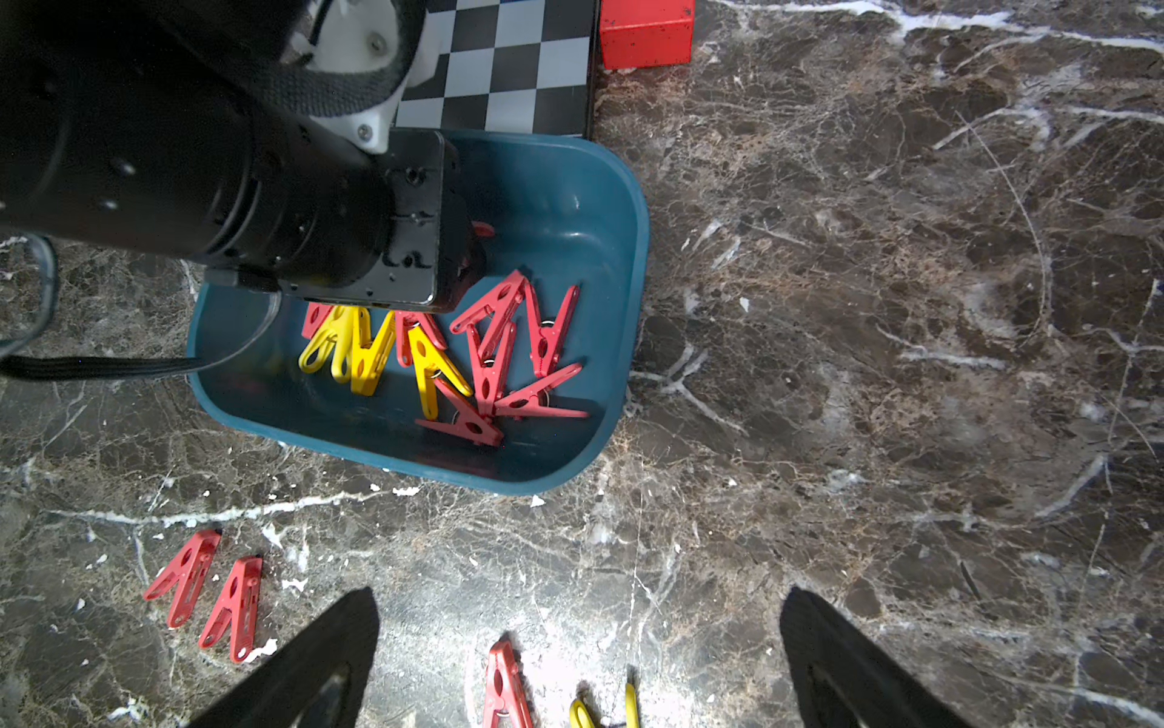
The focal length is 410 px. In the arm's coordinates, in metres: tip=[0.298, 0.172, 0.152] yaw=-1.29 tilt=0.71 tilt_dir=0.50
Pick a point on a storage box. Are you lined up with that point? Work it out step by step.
Storage box: pixel (635, 264)
Where the gripper would land if lowered vertically: (624, 529)
Error right in the picture ≈ 0.013 m
Error up in the picture ≈ 0.115 m
Picture right, in the arm's axes = (cos(yaw), sin(yaw)) = (cos(-1.29), sin(-1.29)) = (0.277, -0.961)
Picture up, in the arm's axes = (-sin(yaw), cos(yaw)) = (0.961, 0.277)
Move = error right · picture right + error up · picture up = 0.013 · (0.277, -0.961) + 0.115 · (0.961, 0.277) = (0.114, 0.019) m
Target = tip + move = (0.298, 0.172) + (0.114, 0.019) = (0.412, 0.191) m
Length of the move = √(0.114² + 0.019²) = 0.116 m
Lined up (within 0.02 m)? 0.116 ≥ 0.02, so no
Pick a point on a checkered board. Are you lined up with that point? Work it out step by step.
Checkered board: pixel (504, 68)
Where the gripper would land if lowered vertically: (624, 529)
Error right in the picture ≈ -0.069 m
Error up in the picture ≈ 0.267 m
Picture right, in the arm's axes = (cos(yaw), sin(yaw)) = (cos(-1.29), sin(-1.29)) = (0.277, -0.961)
Picture up, in the arm's axes = (-sin(yaw), cos(yaw)) = (0.961, 0.277)
Move = error right · picture right + error up · picture up = -0.069 · (0.277, -0.961) + 0.267 · (0.961, 0.277) = (0.237, 0.140) m
Target = tip + move = (0.298, 0.172) + (0.237, 0.140) = (0.535, 0.312) m
Length of the move = √(0.237² + 0.140²) = 0.275 m
Lined up (within 0.02 m)? 0.275 ≥ 0.02, so no
